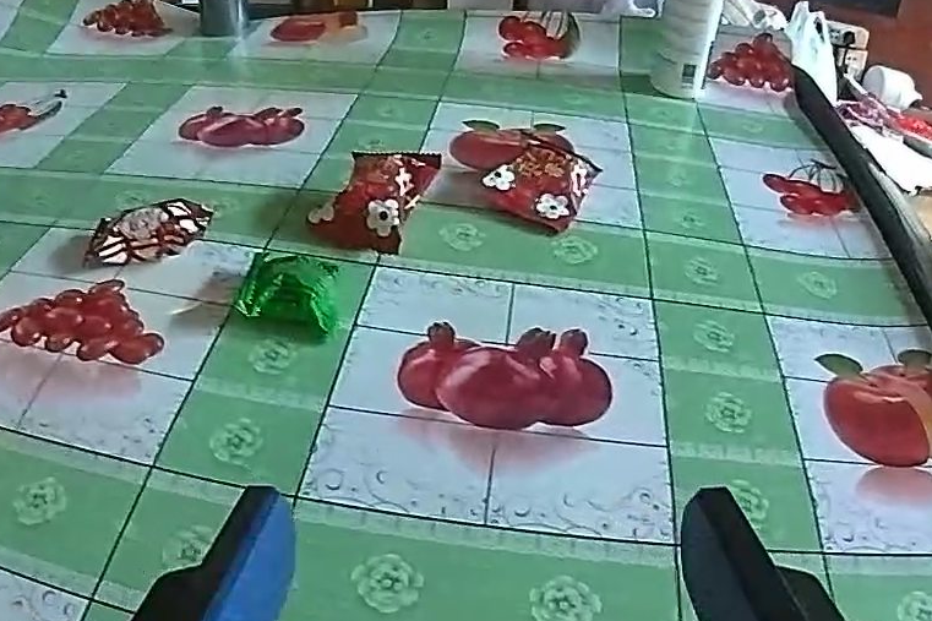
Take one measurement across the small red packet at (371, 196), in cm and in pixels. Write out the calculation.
True span ≈ 5.6 cm
Endpoints: (345, 247), (394, 154)
Span in the image = √((394 - 345)² + (247 - 154)²) = 105 px
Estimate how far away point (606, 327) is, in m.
0.34
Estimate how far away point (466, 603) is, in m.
0.23
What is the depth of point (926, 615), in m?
0.23
